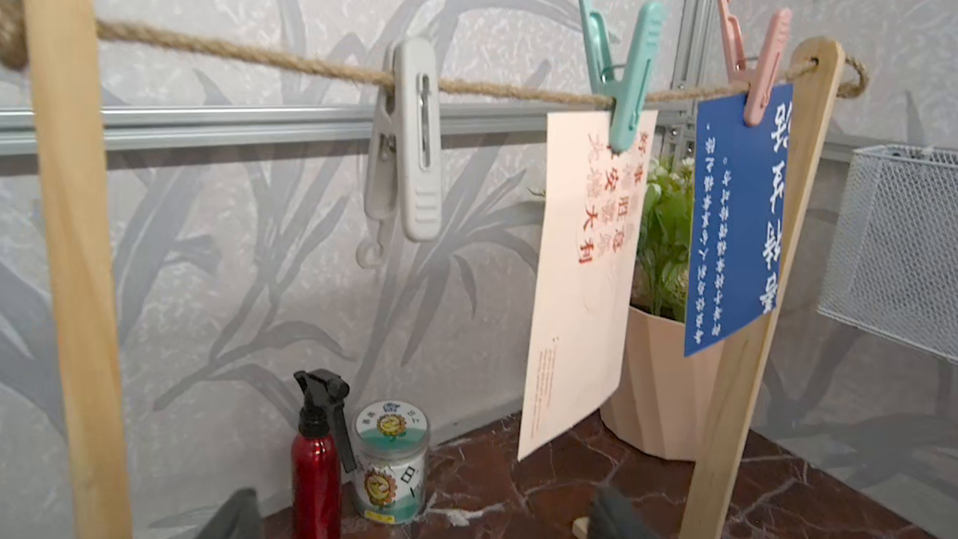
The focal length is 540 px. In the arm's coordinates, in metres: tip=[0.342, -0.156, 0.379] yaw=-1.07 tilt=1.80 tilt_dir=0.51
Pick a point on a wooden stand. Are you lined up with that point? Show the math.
Wooden stand: pixel (78, 271)
Spot straight below the gripper: below the picture
Offset right in the picture ~ -0.078 m
Offset up in the picture ~ 0.034 m
Picture right, in the arm's axes = (cos(yaw), sin(yaw)) = (cos(-1.07), sin(-1.07)) = (0.480, -0.877)
Picture up, in the arm's axes = (-sin(yaw), cos(yaw)) = (0.877, 0.480)
Move = offset right * picture right + offset up * picture up = -0.078 * (0.480, -0.877) + 0.034 * (0.877, 0.480) = (-0.008, 0.085) m
Target = tip + move = (0.342, -0.156) + (-0.008, 0.085) = (0.334, -0.071) m
Distance to move = sqrt((-0.008)**2 + 0.085**2) = 0.085 m
Lined up (within 0.02 m)? 0.085 >= 0.02, so no
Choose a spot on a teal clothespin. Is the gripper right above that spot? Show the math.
Teal clothespin: pixel (635, 68)
Spot straight below the gripper: below the picture
Offset right in the picture ~ 0.085 m
Offset up in the picture ~ 0.149 m
Picture right, in the arm's axes = (cos(yaw), sin(yaw)) = (cos(-1.07), sin(-1.07)) = (0.480, -0.877)
Picture up, in the arm's axes = (-sin(yaw), cos(yaw)) = (0.877, 0.480)
Move = offset right * picture right + offset up * picture up = 0.085 * (0.480, -0.877) + 0.149 * (0.877, 0.480) = (0.171, -0.003) m
Target = tip + move = (0.342, -0.156) + (0.171, -0.003) = (0.513, -0.159) m
Distance to move = sqrt(0.171**2 + (-0.003)**2) = 0.171 m
Lined up (within 0.02 m)? 0.171 >= 0.02, so no
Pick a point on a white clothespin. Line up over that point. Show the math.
White clothespin: pixel (409, 139)
Spot straight below the gripper: below the picture
Offset right in the picture ~ -0.006 m
Offset up in the picture ~ 0.081 m
Picture right, in the arm's axes = (cos(yaw), sin(yaw)) = (cos(-1.07), sin(-1.07)) = (0.480, -0.877)
Picture up, in the arm's axes = (-sin(yaw), cos(yaw)) = (0.877, 0.480)
Move = offset right * picture right + offset up * picture up = -0.006 * (0.480, -0.877) + 0.081 * (0.877, 0.480) = (0.068, 0.044) m
Target = tip + move = (0.342, -0.156) + (0.068, 0.044) = (0.410, -0.112) m
Distance to move = sqrt(0.068**2 + 0.044**2) = 0.081 m
Lined up before the move (within 0.02 m)? 0.081 >= 0.02, so no
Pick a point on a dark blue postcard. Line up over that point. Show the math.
Dark blue postcard: pixel (734, 221)
Spot straight below the gripper: below the picture
Offset right in the picture ~ 0.187 m
Offset up in the picture ~ 0.228 m
Picture right, in the arm's axes = (cos(yaw), sin(yaw)) = (cos(-1.07), sin(-1.07)) = (0.480, -0.877)
Picture up, in the arm's axes = (-sin(yaw), cos(yaw)) = (0.877, 0.480)
Move = offset right * picture right + offset up * picture up = 0.187 * (0.480, -0.877) + 0.228 * (0.877, 0.480) = (0.290, -0.055) m
Target = tip + move = (0.342, -0.156) + (0.290, -0.055) = (0.632, -0.211) m
Distance to move = sqrt(0.290**2 + (-0.055)**2) = 0.295 m
Lined up before the move (within 0.02 m)? 0.295 >= 0.02, so no
